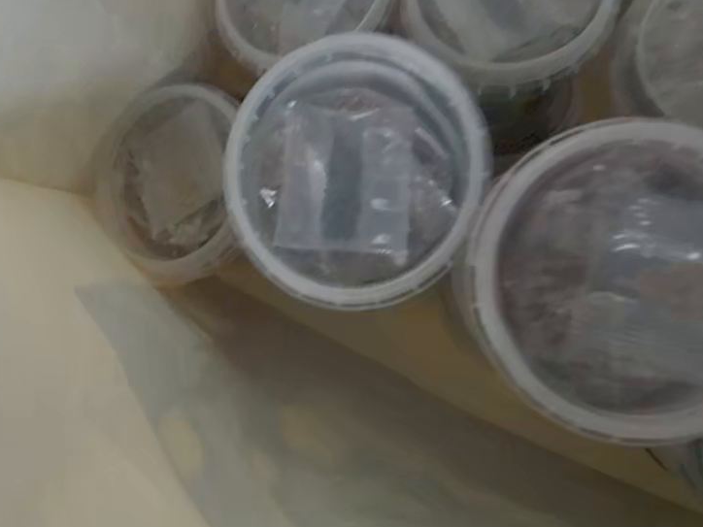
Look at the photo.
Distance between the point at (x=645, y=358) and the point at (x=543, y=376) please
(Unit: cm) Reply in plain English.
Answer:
The straight-line distance between the point at (x=645, y=358) and the point at (x=543, y=376) is 2.2 cm.
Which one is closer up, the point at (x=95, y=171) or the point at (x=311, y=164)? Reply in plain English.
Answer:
When the point at (x=95, y=171) and the point at (x=311, y=164) are compared by distance to the camera, the closer is the point at (x=311, y=164).
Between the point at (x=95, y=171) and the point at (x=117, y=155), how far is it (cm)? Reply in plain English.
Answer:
The vector from the point at (x=117, y=155) to the point at (x=95, y=171) has a length of 1.0 cm.
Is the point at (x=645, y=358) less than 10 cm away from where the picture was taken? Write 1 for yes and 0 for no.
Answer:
0
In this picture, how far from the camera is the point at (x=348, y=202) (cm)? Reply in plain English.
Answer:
By my estimate, the point at (x=348, y=202) is 17.8 cm from the camera.
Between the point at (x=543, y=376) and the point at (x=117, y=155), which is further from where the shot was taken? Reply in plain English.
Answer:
For the point at (x=117, y=155) versus the point at (x=543, y=376), the deeper object is the point at (x=117, y=155).
